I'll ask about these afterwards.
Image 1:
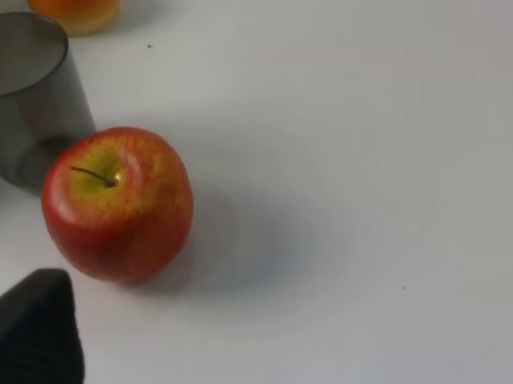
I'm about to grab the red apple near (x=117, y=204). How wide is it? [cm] It's about 7.3 centimetres across.
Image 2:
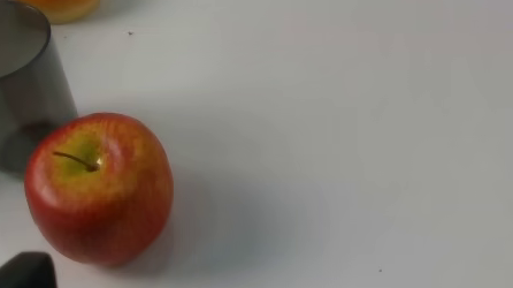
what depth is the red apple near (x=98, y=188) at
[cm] 35.9 centimetres or so.
